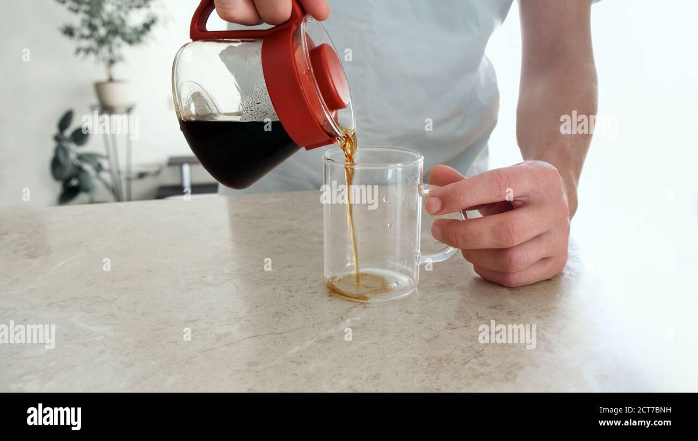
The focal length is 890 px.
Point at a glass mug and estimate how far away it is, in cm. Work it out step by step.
Position in the image: (376, 223)
Opposite edges: (375, 301), (376, 147)
Span in pixels = sqrt((376 - 375)^2 + (301 - 147)^2) = 154 px
Physical span: about 11.5 cm
Depth = focal length * physical span / span in pixels = 890 * 11.5 / 154 = 66.5 cm
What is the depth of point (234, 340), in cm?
59.8
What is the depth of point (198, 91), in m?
0.643
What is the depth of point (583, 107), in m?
0.886
